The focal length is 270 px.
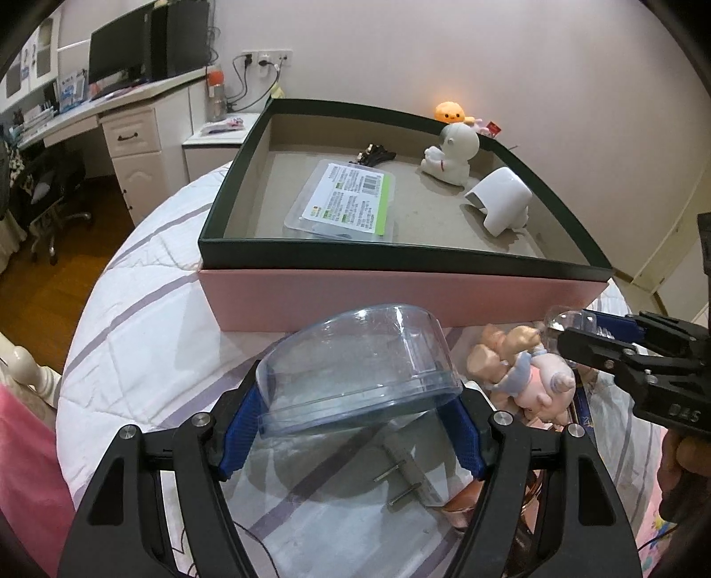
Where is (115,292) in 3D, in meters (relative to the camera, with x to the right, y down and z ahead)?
(-0.147, 0.000, 0.126)

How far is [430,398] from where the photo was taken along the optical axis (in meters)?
0.075

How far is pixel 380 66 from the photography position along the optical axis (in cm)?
91.0

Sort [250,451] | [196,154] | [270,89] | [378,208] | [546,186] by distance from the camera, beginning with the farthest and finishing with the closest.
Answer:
[270,89]
[196,154]
[546,186]
[378,208]
[250,451]

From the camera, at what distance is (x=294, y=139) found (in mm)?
259

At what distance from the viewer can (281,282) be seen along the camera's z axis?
0.349 feet

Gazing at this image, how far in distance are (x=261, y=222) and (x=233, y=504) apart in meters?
0.168

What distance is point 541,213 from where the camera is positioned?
22.1cm

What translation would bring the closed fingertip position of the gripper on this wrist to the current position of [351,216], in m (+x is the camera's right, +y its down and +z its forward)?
(0.002, -0.076, 0.015)

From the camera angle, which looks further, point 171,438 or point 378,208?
point 378,208

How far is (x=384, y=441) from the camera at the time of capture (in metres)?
0.108

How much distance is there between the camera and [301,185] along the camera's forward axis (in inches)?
8.46

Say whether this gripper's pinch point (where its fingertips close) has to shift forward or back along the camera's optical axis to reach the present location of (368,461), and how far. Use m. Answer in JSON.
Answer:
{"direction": "back", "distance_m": 0.029}

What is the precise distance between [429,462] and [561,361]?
0.278 feet

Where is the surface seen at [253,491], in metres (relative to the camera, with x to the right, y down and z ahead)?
(-0.039, 0.081, 0.084)

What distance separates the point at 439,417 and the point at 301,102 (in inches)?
11.53

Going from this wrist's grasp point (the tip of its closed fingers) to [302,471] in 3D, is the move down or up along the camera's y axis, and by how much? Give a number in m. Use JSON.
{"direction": "down", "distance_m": 0.039}

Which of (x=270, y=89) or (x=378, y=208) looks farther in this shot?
(x=270, y=89)

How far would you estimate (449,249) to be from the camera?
107mm

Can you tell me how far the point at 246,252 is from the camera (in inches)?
3.74

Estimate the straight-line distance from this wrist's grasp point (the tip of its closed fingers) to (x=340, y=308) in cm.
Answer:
2.8

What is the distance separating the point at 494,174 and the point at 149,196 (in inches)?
47.85

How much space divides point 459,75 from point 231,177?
1.347 metres

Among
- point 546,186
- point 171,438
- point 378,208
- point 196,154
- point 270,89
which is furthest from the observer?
point 270,89

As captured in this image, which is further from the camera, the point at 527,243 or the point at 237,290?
the point at 527,243

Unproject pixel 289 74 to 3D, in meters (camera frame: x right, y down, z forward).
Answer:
(-0.275, -0.999, 0.945)

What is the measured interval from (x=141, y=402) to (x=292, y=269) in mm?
98
